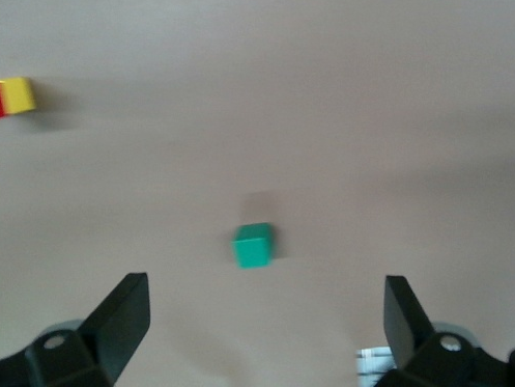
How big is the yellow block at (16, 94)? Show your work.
Physical size ≈ 5.0 cm
Edges: (12, 78), (21, 112)
Apparent size = √((21 - 12)² + (112 - 78)²) = 35 px
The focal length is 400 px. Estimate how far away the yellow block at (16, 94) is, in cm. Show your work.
Distance = focal length · physical size / apparent size = 400 · 5.0 / 35 = 57.1 cm
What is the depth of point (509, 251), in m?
0.624
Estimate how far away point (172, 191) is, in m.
0.639
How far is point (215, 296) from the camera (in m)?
0.687
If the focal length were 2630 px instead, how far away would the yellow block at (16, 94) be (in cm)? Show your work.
Distance = focal length · physical size / apparent size = 2630 · 5.0 / 35 = 375.7 cm
